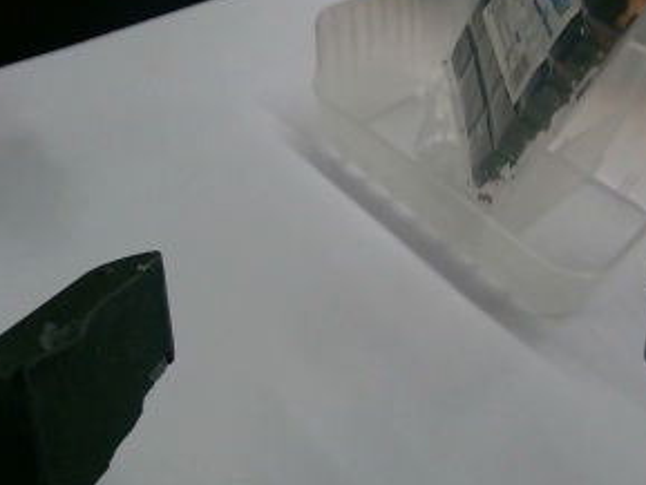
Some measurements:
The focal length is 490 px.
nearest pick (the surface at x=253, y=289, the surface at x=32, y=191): The surface at x=253, y=289.
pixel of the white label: x=519, y=39
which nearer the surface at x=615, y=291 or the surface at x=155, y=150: The surface at x=615, y=291.
